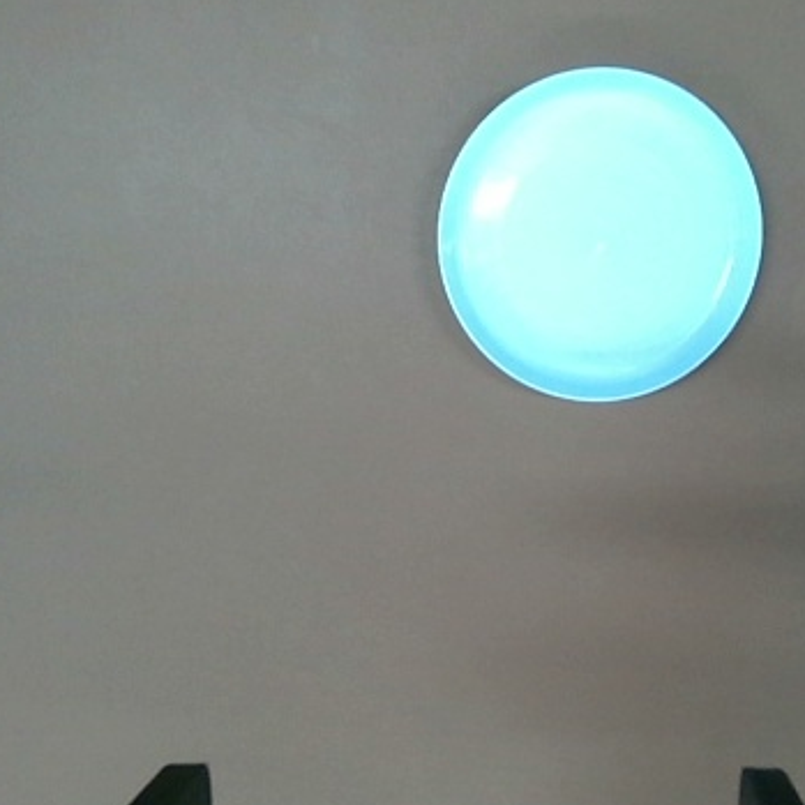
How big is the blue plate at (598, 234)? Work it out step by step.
Real size ≈ 18.7 cm
Edge pixels: (600, 68), (600, 402)
Size in the image = 402 − 68 = 334 px
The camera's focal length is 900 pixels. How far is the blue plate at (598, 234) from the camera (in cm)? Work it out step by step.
Depth = focal length × real size / size in the image = 900 × 18.7 / 334 = 50.4 cm
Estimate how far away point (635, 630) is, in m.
0.59
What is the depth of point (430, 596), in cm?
59.1
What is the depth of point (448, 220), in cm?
52.0
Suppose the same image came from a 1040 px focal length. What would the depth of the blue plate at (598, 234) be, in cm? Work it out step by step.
Depth = focal length × real size / size in the image = 1040 × 18.7 / 334 = 58.2 cm
